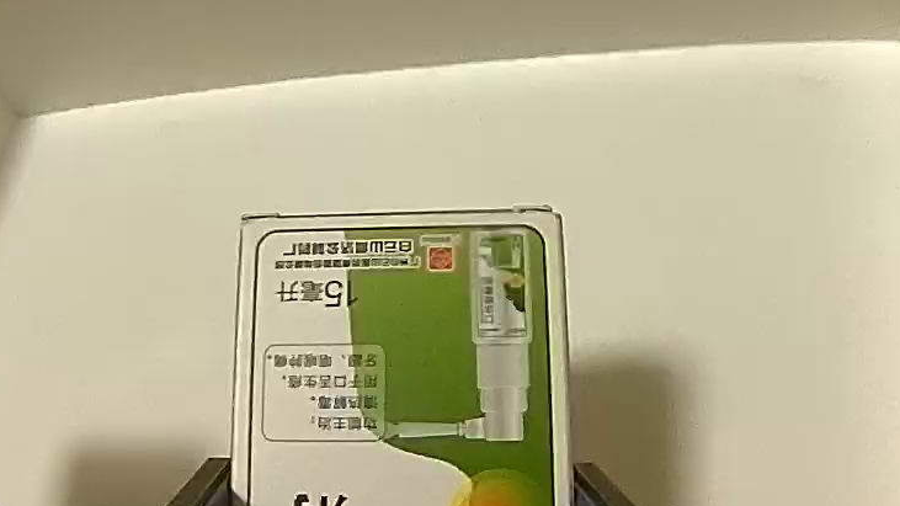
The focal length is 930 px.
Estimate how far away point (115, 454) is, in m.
0.27
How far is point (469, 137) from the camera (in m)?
0.28
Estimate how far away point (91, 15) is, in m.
0.29
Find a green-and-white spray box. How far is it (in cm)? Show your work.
Position in the image: (399, 400)
Opposite edges: (233, 473), (570, 471)
Size in pixels = √((570 − 233)² + (473 − 471)²) = 337 px
Real size ≈ 4.8 cm
Depth = focal length × real size / size in pixels = 930 × 4.8 / 337 = 13.2 cm
